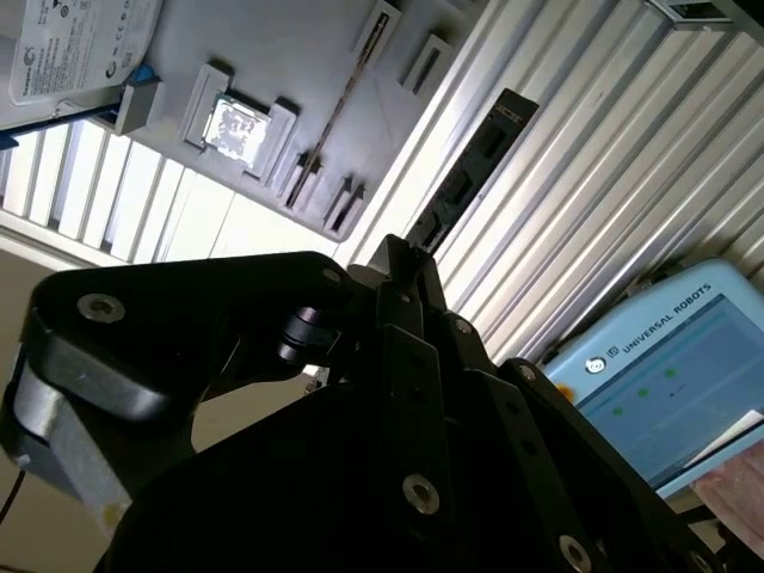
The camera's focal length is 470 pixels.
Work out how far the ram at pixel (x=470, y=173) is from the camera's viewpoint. 13.8cm
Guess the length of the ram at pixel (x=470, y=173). 5.2cm
